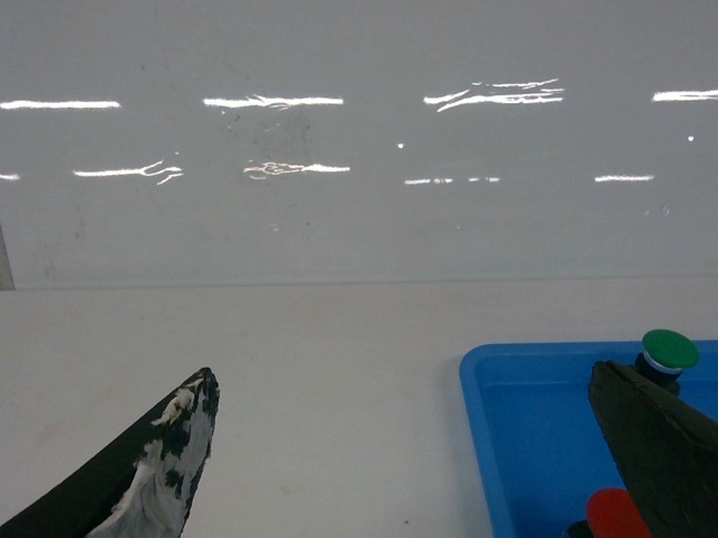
Prompt: How far is the spot at (x=125, y=269) located from the spot at (x=686, y=326)? (Unit: cm)
Response: 65.2 centimetres.

Prompt: Distance, the spot at (x=127, y=455) to the spot at (x=350, y=489)? (Unit: cm)
Response: 30.8 centimetres.

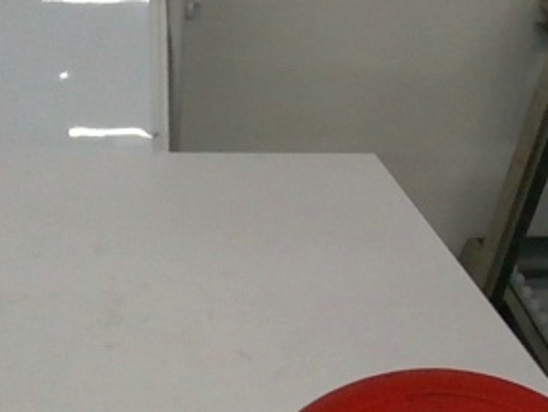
Prompt: How far is the spot at (x=104, y=324) located from the spot at (x=83, y=230)? (Unit: cm)
Response: 14.1 centimetres.

Prompt: Distance, the spot at (x=506, y=351) to the spot at (x=50, y=395)? (Unit: cm)
Response: 38.5 centimetres.

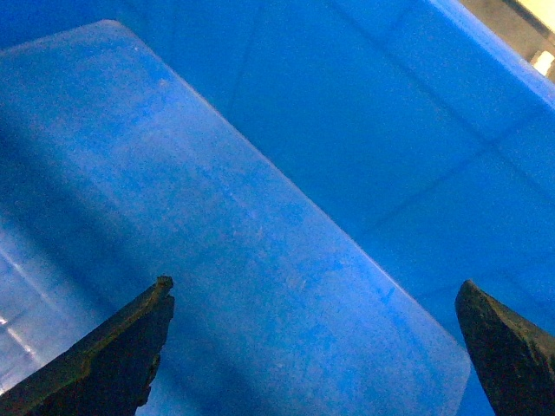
Prompt: How far is the spot at (x=59, y=78) located from the spot at (x=114, y=34)? (Unit: cm)
Response: 6.2 centimetres.

Prompt: Distance, the spot at (x=361, y=399) to the spot at (x=289, y=87)? (Unit: cm)
Response: 21.1 centimetres.

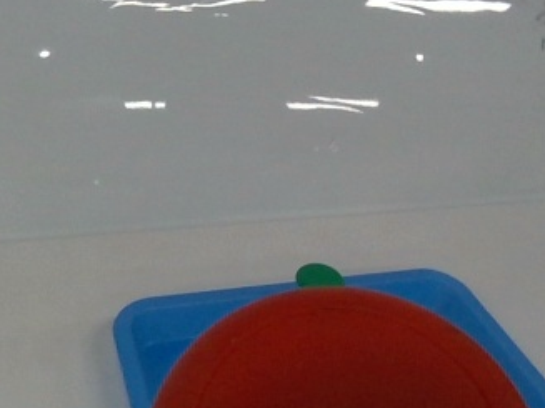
Prompt: How far is the spot at (x=309, y=382) located from the spot at (x=200, y=278)? (Unit: cm)
Response: 57.0 centimetres.

Prompt: Distance, the spot at (x=25, y=255) to the spot at (x=189, y=403)? (Unit: cm)
Response: 59.1 centimetres.

